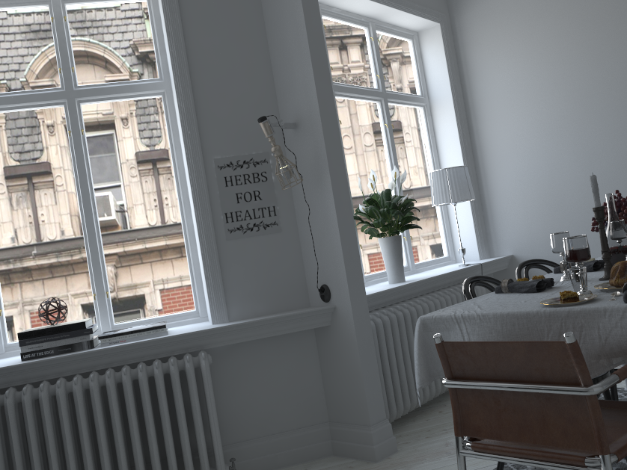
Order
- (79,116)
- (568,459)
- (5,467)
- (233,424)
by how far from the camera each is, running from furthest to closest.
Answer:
1. (79,116)
2. (233,424)
3. (5,467)
4. (568,459)

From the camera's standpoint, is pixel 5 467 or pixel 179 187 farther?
pixel 179 187

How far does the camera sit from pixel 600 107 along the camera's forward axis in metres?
5.26

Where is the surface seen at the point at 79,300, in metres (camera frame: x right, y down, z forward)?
(-1.34, 0.38, 3.81)

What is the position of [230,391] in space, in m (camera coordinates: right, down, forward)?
(-0.45, 0.85, 3.62)

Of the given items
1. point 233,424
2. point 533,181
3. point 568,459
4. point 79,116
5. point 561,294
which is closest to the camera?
point 568,459

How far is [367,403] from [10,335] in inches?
79.2

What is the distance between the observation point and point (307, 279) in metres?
3.75

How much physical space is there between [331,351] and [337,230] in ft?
2.23

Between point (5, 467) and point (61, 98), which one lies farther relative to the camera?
point (61, 98)

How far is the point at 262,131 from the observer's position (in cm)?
374

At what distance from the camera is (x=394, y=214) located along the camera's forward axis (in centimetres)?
429

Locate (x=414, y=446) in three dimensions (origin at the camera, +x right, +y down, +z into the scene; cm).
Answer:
(55, 116, 364)

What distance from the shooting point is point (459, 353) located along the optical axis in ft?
6.62

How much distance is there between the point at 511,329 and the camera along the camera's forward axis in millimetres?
2219

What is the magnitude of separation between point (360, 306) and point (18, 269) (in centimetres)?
193

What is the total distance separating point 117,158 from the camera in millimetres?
3900

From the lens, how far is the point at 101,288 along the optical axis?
150 inches

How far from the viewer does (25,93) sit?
3.79 m

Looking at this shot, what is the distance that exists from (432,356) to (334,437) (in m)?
1.43

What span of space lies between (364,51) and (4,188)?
280 centimetres

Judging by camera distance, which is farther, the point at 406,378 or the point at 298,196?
the point at 406,378

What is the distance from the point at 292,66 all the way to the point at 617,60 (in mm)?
2979
